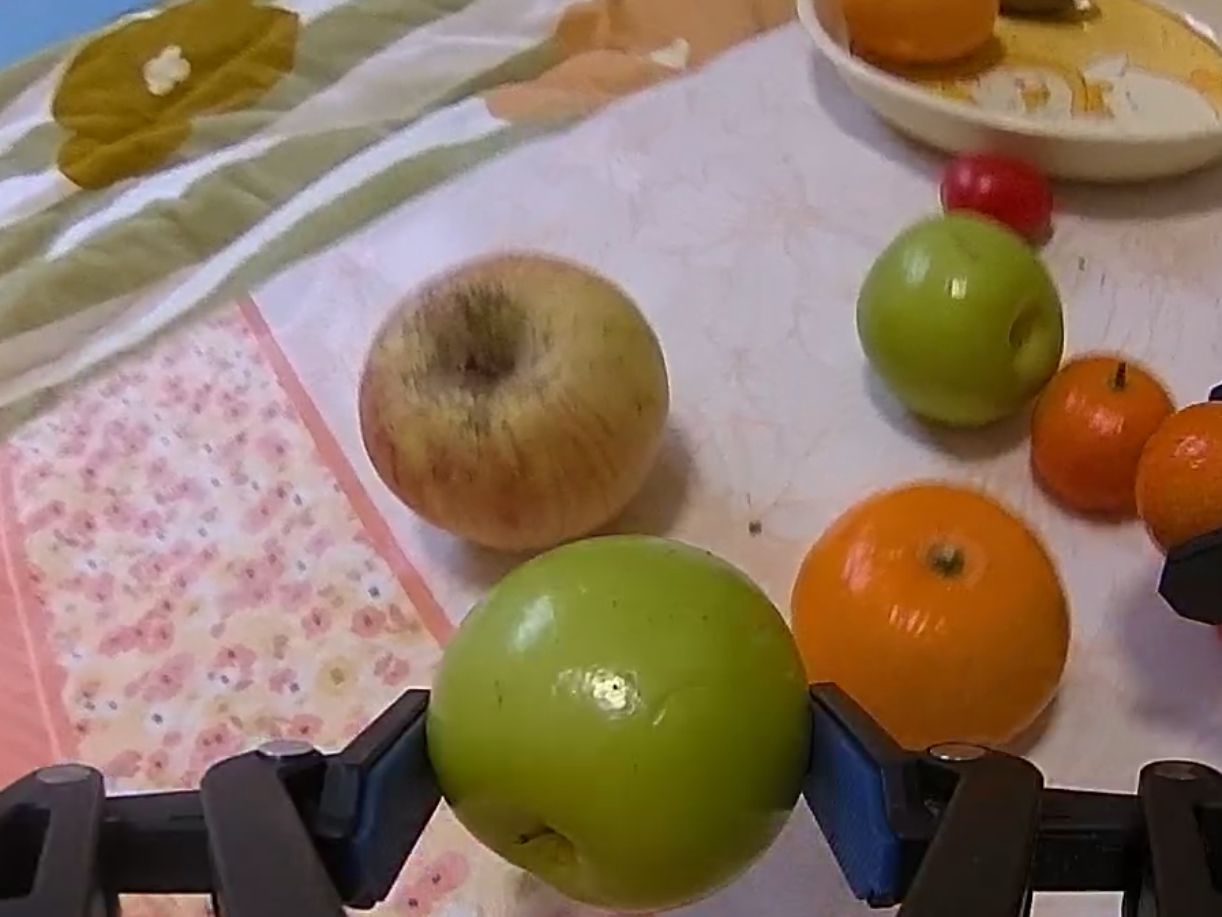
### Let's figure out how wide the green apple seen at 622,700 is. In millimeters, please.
I'd say 51 millimeters.

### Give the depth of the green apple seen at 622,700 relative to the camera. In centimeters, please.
The green apple seen at 622,700 sits about 12.2 centimeters away.

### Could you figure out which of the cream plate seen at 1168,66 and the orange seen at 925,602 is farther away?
I'd go with the cream plate.

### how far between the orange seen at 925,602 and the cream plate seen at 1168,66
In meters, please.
Looks like 0.301 meters.

